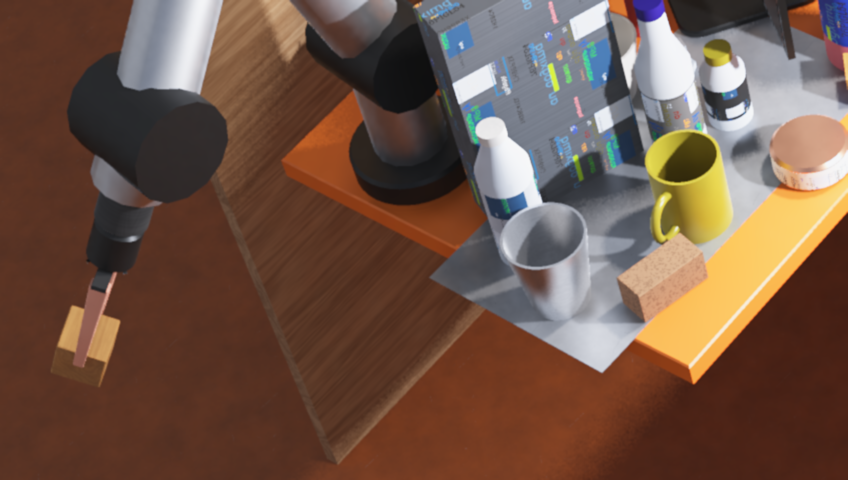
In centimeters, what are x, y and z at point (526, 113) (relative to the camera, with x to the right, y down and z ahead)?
(10.8, -13.3, 290.4)

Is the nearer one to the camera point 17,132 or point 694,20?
point 694,20

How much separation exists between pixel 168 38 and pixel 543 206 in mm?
455

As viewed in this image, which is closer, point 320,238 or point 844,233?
point 320,238

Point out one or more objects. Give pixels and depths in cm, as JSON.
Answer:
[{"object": "can", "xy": [810, 152], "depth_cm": 292.1}, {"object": "bottle", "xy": [664, 75], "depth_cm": 288.7}]

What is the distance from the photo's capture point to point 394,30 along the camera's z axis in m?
2.891

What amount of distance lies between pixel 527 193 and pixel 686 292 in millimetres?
195

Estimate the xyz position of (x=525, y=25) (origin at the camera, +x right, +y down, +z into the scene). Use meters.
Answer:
(0.104, -0.219, 2.826)

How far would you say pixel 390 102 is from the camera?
2.930 m

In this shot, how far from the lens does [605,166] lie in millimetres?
3011

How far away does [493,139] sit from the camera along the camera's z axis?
2826 mm

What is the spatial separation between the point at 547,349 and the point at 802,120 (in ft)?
2.854

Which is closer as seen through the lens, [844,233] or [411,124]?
[411,124]

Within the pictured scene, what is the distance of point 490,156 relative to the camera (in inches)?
112.00

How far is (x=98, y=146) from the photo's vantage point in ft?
8.818

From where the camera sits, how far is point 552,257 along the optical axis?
2915mm

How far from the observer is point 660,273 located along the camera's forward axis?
2.847 meters

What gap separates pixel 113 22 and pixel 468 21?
170.3 centimetres
